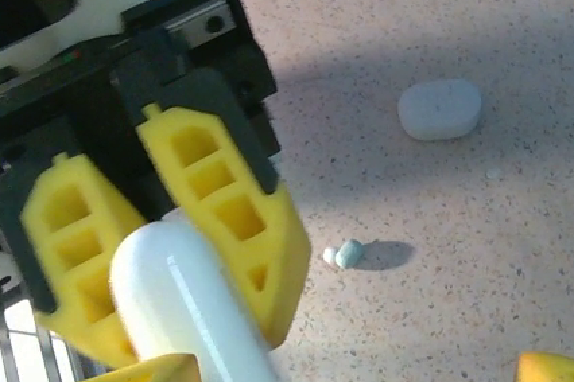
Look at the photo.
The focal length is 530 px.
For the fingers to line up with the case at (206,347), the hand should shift 1.1 inches left.
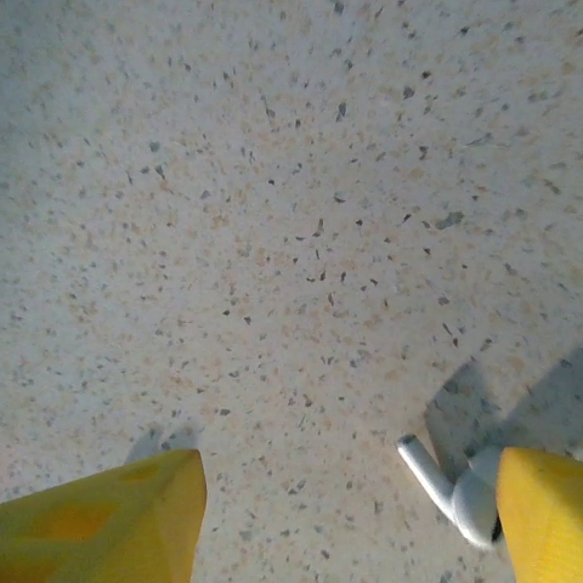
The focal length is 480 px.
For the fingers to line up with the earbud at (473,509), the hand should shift 1.2 inches right.
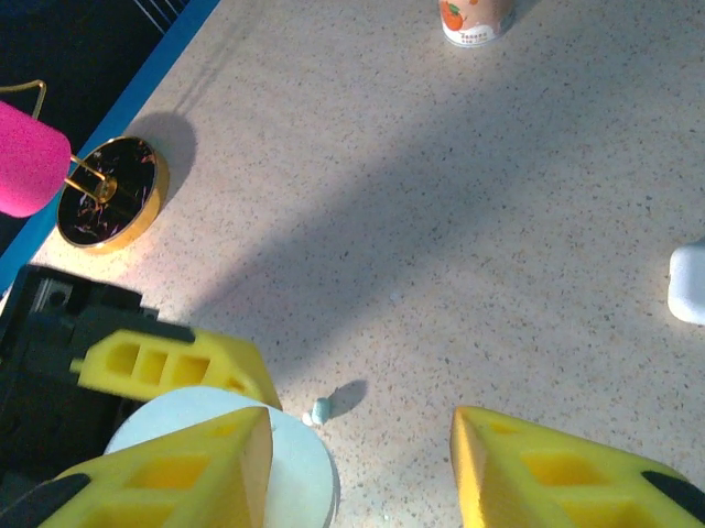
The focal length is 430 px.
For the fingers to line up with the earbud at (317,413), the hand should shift 1.3 inches left.
